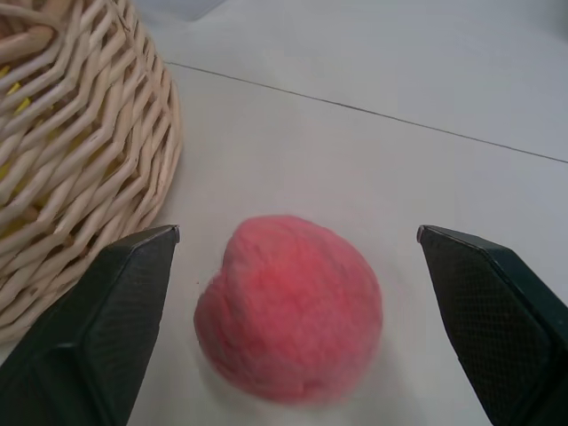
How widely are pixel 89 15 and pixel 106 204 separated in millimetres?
62

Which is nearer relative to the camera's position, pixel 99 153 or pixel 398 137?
pixel 99 153

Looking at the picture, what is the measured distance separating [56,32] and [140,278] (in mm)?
77

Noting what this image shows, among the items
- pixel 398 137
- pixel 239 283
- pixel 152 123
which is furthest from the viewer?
pixel 398 137

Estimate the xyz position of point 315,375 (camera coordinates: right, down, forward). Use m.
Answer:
(0.010, 0.045, 0.096)

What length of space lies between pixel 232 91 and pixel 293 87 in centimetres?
4.1

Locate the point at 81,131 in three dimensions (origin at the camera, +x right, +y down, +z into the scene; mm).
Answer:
(-64, -26, 113)

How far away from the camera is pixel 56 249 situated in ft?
0.39

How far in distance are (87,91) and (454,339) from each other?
0.414ft

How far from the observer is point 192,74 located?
0.25m

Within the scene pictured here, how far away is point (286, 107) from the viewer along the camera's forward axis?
8.77 inches

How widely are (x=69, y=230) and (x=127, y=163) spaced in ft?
0.10

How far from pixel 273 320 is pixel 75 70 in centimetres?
9.5

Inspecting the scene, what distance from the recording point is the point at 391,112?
222mm

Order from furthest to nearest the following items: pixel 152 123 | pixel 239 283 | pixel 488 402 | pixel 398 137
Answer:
pixel 398 137 → pixel 152 123 → pixel 239 283 → pixel 488 402

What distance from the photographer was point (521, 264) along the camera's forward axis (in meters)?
0.07

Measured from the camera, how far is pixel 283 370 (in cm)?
9.3

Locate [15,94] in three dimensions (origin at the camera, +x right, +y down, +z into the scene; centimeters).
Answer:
(-7.1, -3.2, 9.3)

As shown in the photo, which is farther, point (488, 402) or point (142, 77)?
point (142, 77)

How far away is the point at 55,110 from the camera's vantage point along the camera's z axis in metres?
0.10

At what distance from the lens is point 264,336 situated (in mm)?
93

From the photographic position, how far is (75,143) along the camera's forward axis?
0.371ft

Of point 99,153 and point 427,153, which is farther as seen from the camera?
point 427,153
